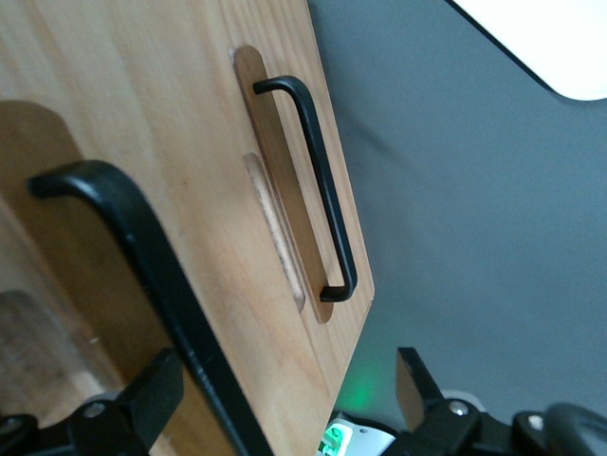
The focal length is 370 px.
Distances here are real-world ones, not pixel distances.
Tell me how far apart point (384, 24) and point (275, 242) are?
20.6cm

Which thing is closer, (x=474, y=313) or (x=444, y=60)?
(x=444, y=60)

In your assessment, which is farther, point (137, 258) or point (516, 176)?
point (516, 176)

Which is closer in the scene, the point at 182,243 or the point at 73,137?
the point at 73,137

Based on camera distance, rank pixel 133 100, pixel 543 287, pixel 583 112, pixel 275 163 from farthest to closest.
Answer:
1. pixel 543 287
2. pixel 583 112
3. pixel 275 163
4. pixel 133 100

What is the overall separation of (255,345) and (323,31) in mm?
269

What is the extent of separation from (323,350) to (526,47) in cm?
27.5

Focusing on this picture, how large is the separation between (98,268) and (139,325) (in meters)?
0.028

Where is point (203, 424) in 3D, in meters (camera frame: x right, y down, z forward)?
(-0.047, 0.088, 0.164)

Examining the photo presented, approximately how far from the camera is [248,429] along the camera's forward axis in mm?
143

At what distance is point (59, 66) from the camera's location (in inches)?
4.77

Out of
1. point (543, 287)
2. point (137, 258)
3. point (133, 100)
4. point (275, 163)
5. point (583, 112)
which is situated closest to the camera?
point (137, 258)

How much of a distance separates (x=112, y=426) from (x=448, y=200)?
329 millimetres

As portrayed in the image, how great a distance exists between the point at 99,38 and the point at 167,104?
0.114ft

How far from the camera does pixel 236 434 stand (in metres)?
0.138

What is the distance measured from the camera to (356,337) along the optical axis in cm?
36.6

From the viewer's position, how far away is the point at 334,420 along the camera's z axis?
0.591 m

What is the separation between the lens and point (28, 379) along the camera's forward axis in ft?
0.356

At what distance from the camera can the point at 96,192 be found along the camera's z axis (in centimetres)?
10.0

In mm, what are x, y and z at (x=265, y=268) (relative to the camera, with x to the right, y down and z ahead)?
(-26, 25, 225)

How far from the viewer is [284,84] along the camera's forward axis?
0.720ft

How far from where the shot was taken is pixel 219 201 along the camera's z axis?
0.190 m

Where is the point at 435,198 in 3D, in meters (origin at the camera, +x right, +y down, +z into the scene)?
(0.124, -0.029, 0.355)
